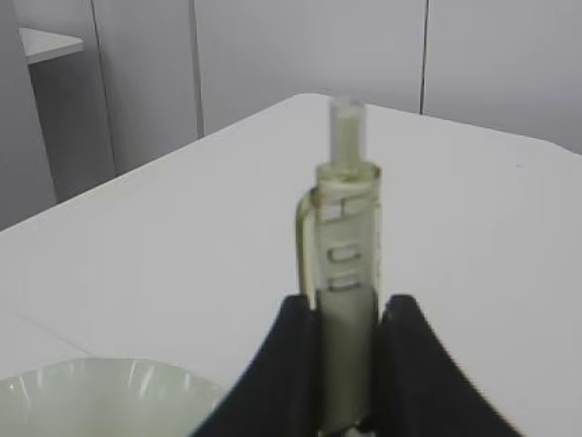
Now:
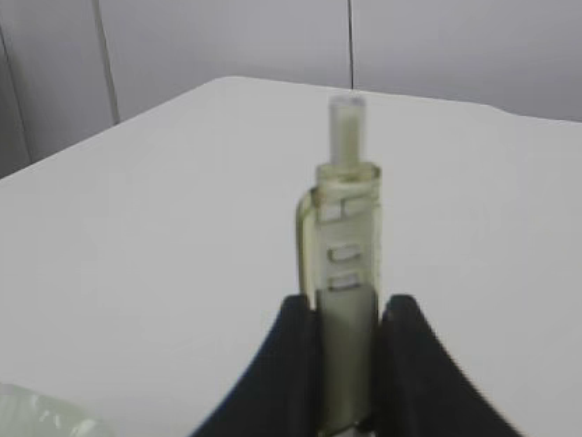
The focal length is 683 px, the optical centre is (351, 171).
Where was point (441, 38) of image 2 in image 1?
[509, 75]
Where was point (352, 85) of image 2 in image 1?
[421, 111]
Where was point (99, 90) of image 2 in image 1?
[184, 92]
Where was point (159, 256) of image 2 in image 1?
[258, 260]
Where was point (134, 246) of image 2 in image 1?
[236, 249]
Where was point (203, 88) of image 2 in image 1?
[284, 103]
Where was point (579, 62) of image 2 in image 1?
out of view
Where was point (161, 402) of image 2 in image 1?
hidden
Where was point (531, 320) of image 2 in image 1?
[579, 348]
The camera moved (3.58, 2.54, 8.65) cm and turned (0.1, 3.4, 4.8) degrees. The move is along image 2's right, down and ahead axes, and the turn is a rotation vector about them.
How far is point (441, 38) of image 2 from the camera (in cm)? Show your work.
Match in image 1: (509, 75)
Lens distortion: small
Corrected for the turn = (509, 75) rotated by (-0.1, -3.4, -4.8) degrees = (458, 66)
Shift in y = 66 - 38 = 28 px
Pixels from centre = 66 - 171 = -105 px
Depth = (focal length * move down - pixels from centre * move ahead) / shift = (683 * 2.54 - (-105) * 8.65) / 28 = (1734.82 - (-908.25)) / 28 = 2643.07 / 28 = 94.4 cm
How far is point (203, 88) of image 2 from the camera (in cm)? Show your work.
Match in image 1: (284, 103)
Lens distortion: small
Corrected for the turn = (284, 103) rotated by (-0.1, -3.4, -4.8) degrees = (237, 111)
Shift in x = 237 - 203 = 34 px
Pixels from centre = 237 - 351 = -114 px
Depth = (focal length * move right - pixels from centre * move ahead) / shift = (683 * 3.58 - (-114) * 8.65) / 34 = (2445.14 - (-986.1)) / 34 = 3431.24 / 34 = 100.9 cm
